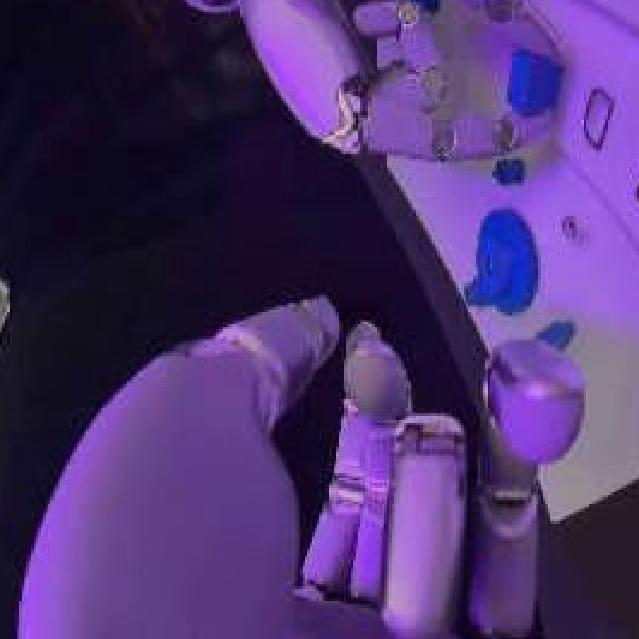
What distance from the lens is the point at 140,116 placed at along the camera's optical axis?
1022mm

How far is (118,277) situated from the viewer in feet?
3.268

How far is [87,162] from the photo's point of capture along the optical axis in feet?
3.445

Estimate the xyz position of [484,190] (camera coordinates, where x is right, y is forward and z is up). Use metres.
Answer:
(0.130, 0.242, 0.086)

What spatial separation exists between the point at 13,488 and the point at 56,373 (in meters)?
0.339

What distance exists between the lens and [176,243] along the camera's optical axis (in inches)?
39.91

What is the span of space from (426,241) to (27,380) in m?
1.265

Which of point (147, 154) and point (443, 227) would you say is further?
point (147, 154)

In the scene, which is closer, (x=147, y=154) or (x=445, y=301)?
(x=445, y=301)

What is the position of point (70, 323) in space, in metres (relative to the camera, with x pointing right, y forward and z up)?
(-0.868, 0.944, 0.032)

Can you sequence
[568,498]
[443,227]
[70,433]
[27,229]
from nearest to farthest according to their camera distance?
[568,498], [443,227], [70,433], [27,229]

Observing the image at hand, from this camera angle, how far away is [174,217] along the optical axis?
108.0 cm

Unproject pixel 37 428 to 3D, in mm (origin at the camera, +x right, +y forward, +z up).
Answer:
(-887, 751, -230)

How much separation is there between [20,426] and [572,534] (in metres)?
1.327

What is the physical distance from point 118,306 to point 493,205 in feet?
3.419

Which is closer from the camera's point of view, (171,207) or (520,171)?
(520,171)

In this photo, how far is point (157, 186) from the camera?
117.1 cm

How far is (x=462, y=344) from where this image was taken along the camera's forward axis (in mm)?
336

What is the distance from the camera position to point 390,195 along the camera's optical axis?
463 millimetres

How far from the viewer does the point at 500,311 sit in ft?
0.775

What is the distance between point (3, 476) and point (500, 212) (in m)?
1.306

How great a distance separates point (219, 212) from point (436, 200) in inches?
33.18

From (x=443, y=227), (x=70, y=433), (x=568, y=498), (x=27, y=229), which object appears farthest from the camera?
(x=27, y=229)
